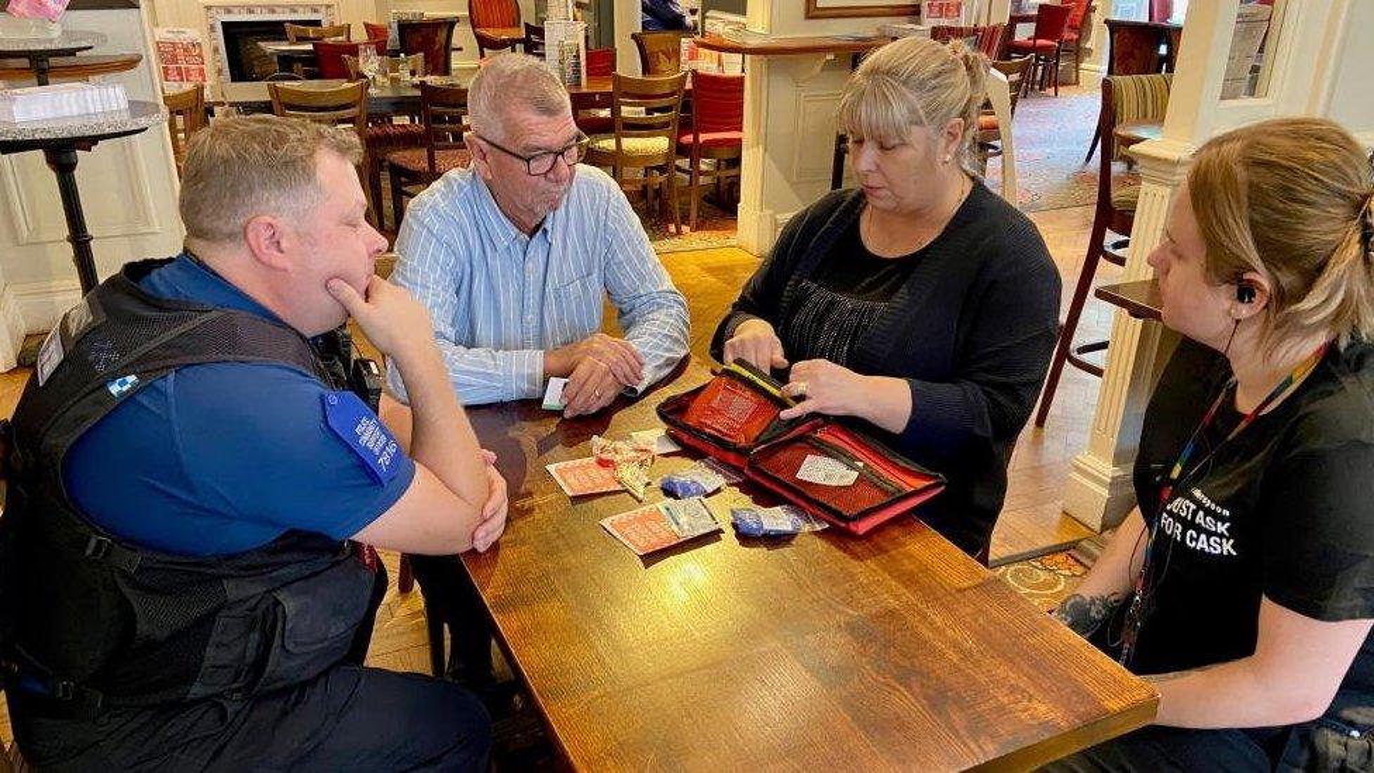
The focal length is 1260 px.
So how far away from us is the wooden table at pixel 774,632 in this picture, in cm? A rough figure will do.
131 cm
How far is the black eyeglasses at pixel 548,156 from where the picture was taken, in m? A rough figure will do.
1.90 m
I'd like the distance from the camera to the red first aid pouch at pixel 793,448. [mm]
1574 mm
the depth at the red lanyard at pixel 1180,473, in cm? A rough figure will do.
151 cm
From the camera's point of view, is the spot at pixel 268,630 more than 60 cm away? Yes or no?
yes
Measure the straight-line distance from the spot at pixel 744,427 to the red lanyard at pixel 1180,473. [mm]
533 mm
